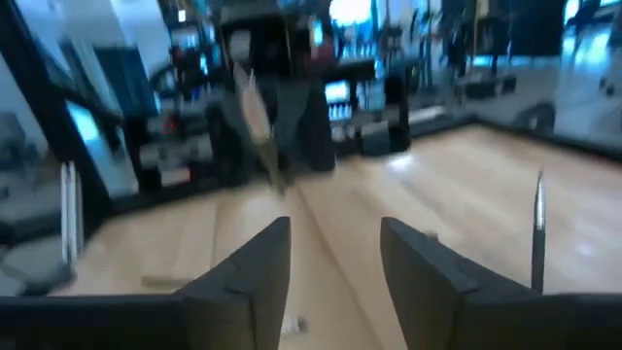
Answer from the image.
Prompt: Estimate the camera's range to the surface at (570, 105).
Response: 290 centimetres

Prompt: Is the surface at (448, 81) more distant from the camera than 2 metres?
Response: Yep

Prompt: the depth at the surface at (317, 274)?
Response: 32 centimetres

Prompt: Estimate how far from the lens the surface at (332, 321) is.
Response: 26 centimetres

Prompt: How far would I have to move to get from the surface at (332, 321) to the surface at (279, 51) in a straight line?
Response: 22 centimetres

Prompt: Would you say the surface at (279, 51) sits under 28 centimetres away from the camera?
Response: Yep

